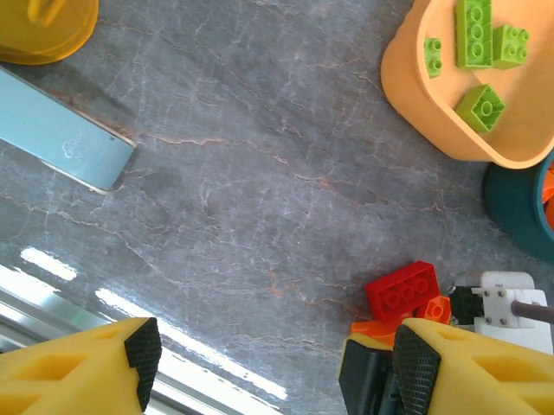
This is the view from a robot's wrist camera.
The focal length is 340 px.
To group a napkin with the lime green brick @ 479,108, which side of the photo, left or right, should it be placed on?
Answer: Right
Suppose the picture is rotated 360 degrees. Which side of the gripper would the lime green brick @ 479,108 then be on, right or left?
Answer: Right
